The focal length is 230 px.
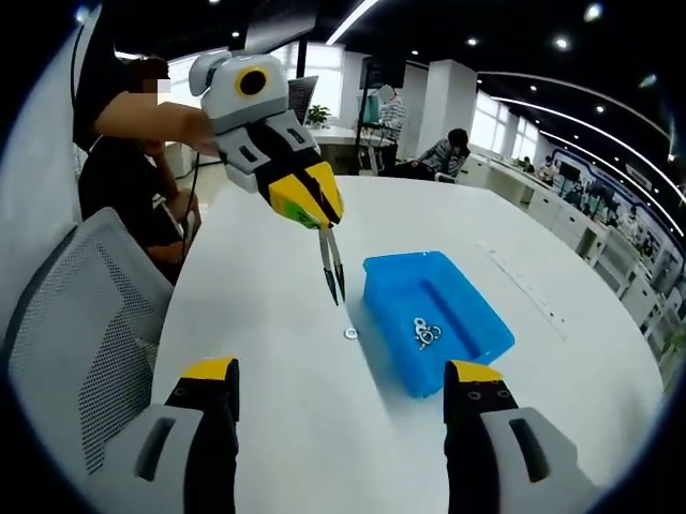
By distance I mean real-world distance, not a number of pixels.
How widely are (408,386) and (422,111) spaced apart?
5083mm

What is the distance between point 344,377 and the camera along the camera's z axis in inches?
7.88

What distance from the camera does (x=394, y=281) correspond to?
11.84 inches

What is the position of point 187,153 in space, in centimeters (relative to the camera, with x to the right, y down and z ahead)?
(-283.4, -193.5, 301.7)

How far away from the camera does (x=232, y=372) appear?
0.316 feet

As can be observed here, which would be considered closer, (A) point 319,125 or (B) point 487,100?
(A) point 319,125

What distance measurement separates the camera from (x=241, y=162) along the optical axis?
0.489 ft

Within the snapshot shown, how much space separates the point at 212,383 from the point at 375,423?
15.0 centimetres

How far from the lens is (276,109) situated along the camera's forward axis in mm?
170

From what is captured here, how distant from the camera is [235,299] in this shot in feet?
0.87

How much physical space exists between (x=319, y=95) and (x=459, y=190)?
3852 millimetres

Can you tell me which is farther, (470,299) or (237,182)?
(470,299)

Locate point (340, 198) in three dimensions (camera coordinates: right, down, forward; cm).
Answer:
(-0.3, -4.5, 16.0)

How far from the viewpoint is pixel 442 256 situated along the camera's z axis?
0.974 ft

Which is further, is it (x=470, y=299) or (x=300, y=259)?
(x=300, y=259)

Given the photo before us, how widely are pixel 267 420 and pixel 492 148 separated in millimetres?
6158

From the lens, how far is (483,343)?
218 millimetres
